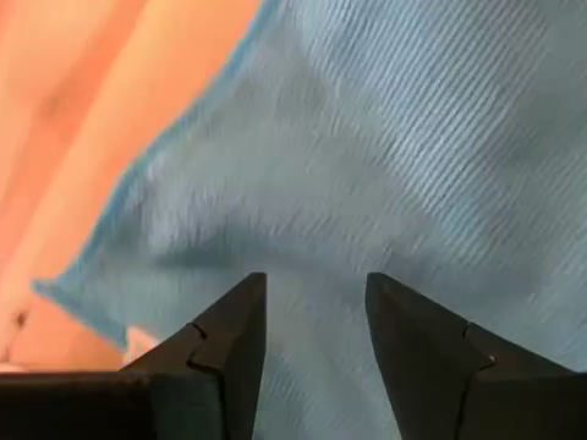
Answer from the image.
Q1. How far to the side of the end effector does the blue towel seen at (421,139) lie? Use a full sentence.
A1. The TCP must translate sideways to align with the blue towel seen at (421,139), by 0.028 m to the right.

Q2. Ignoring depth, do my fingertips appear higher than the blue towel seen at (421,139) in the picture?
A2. No.

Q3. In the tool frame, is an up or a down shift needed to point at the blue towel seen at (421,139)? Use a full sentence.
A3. For pointing at the blue towel seen at (421,139), the required vertical shift in the gripper's frame is up.

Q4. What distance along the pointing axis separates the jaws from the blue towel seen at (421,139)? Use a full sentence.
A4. Ignoring sideways offset, the blue towel seen at (421,139) is ahead of the fingertips along the tool axis by 0.017 m.

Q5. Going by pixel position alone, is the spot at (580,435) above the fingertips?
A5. No.

